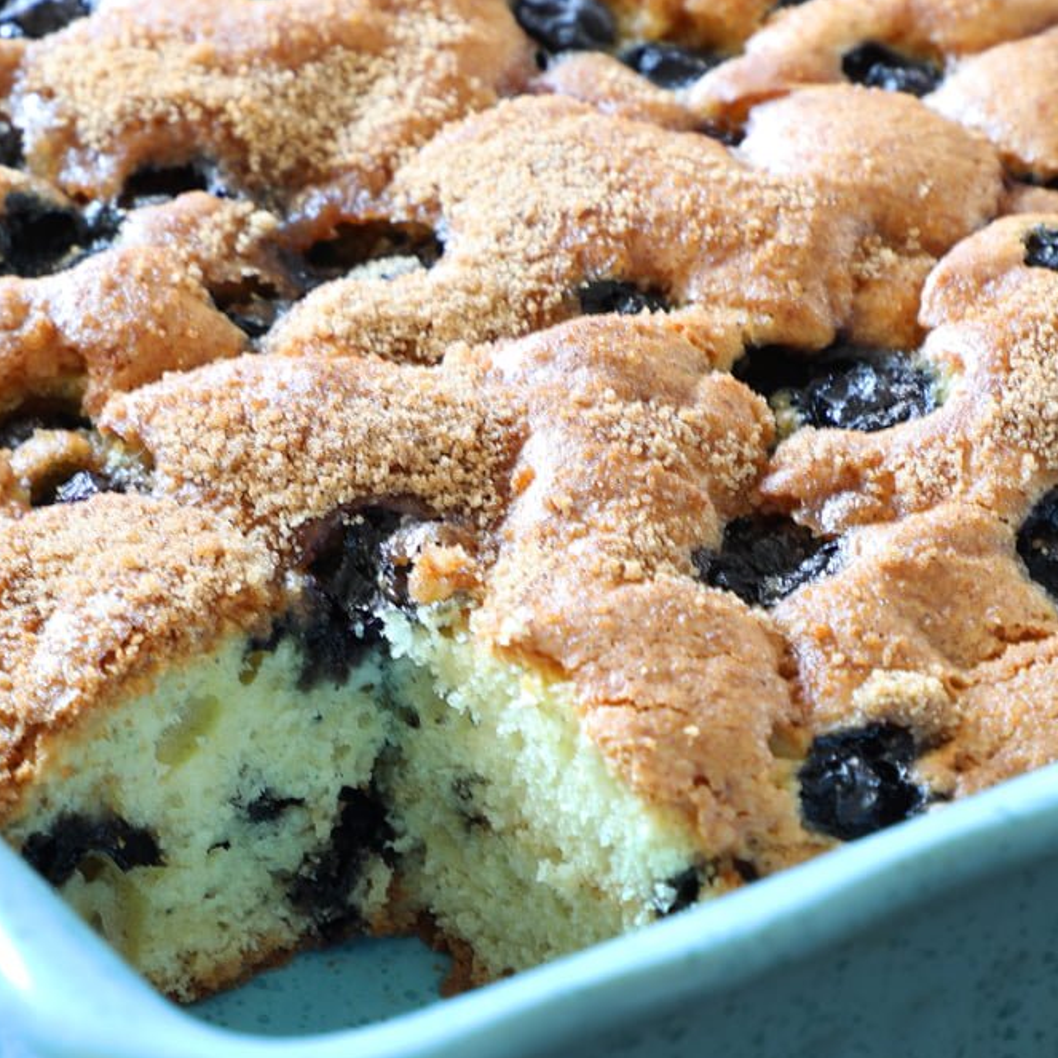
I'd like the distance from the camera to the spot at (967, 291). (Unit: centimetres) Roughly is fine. Roughly 46 centimetres.
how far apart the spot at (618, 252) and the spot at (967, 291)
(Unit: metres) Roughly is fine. Roughly 0.03 metres in a straight line.
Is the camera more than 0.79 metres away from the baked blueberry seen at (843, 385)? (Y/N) N
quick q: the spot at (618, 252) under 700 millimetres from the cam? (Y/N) Y
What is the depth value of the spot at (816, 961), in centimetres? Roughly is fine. I'd say 37 centimetres.
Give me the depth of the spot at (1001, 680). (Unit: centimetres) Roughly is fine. Around 42 centimetres.
